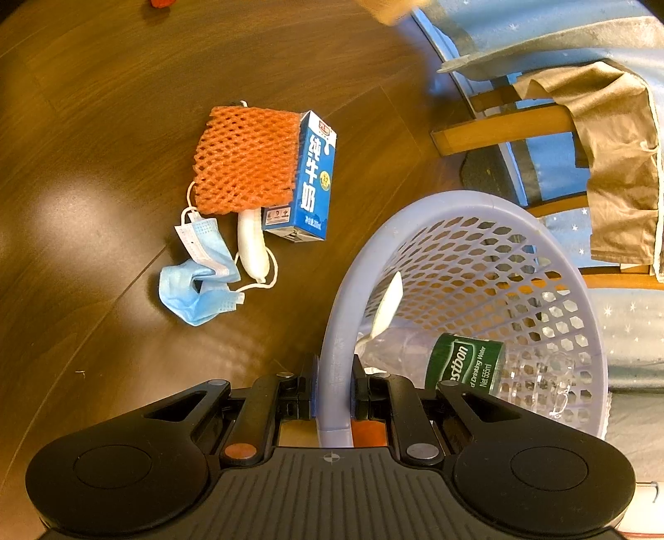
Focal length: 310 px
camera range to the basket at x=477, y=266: 197 mm
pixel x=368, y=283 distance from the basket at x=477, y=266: 120 mm
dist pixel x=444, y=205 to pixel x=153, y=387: 237 mm
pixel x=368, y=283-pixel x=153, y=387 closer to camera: pixel x=368, y=283
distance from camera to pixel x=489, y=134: 412 mm
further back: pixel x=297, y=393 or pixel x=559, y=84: pixel x=559, y=84
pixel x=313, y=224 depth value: 249 mm
